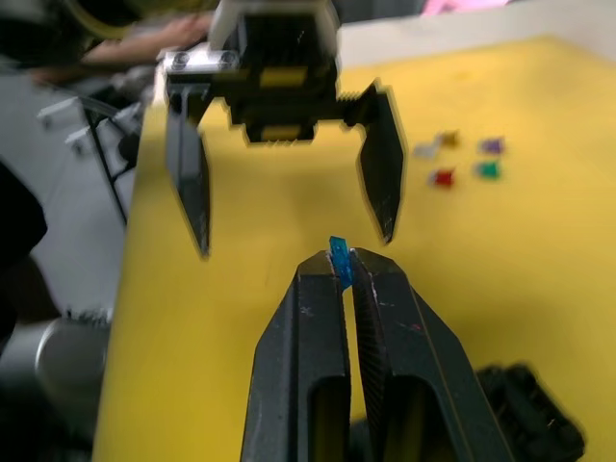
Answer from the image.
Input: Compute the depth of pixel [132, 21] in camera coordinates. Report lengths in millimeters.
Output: Maybe 250 mm.
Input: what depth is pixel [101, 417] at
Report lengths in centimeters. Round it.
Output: 18 cm.
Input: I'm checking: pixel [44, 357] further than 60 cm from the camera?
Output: No.
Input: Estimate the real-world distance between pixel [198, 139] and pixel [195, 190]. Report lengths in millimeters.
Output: Roughly 22 mm.
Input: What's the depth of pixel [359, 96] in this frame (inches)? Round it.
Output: That's 7 in.
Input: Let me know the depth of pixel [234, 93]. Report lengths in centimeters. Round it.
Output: Close to 17 cm.
